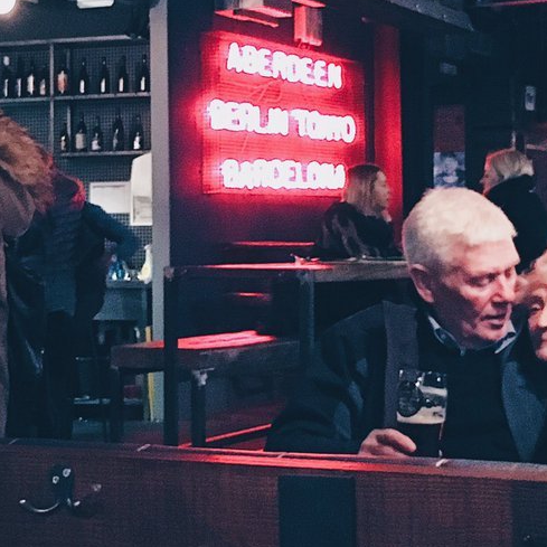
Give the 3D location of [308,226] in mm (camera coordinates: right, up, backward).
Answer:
(254, 348, -10527)

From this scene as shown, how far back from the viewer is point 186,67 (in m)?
8.81

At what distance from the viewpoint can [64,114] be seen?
9.94 metres

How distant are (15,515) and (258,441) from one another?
481 cm

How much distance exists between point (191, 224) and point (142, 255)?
84cm

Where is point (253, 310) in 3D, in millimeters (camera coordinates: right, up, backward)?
(-124, -222, -8730)

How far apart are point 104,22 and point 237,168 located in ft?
4.58

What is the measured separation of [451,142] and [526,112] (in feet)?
2.37

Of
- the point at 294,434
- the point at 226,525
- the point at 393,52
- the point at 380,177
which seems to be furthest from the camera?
the point at 393,52

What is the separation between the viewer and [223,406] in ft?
29.3

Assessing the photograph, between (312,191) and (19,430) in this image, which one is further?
(312,191)

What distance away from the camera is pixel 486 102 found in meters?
12.8

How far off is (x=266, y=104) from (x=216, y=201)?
38.9 inches

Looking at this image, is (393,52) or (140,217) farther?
(393,52)

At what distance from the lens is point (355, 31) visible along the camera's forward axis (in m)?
11.3

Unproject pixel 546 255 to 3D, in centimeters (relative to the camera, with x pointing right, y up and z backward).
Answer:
(48, 3, -254)

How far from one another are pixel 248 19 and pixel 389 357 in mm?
7243

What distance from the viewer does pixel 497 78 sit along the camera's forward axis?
1277cm

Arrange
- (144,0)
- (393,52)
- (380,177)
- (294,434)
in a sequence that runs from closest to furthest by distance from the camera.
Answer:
(294,434) < (380,177) < (144,0) < (393,52)

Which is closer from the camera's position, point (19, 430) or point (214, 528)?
point (214, 528)

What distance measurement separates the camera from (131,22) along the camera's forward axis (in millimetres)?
9266

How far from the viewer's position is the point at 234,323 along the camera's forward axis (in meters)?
8.78

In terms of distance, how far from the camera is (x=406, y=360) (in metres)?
2.59
